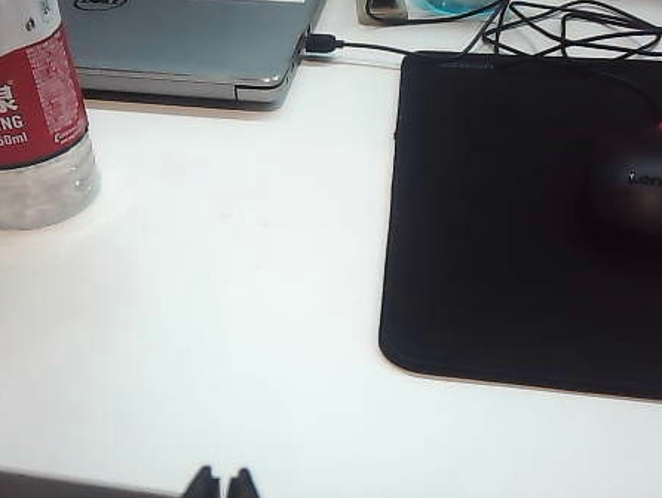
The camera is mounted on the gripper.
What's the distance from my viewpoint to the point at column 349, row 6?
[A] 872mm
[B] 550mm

B

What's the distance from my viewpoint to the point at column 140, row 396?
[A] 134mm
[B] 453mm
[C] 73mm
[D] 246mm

D

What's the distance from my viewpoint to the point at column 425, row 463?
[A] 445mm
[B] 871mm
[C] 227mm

C

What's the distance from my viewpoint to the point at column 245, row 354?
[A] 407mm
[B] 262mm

B

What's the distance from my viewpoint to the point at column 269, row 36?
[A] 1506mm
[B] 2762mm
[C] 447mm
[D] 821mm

C

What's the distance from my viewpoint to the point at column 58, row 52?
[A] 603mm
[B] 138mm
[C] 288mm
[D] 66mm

C

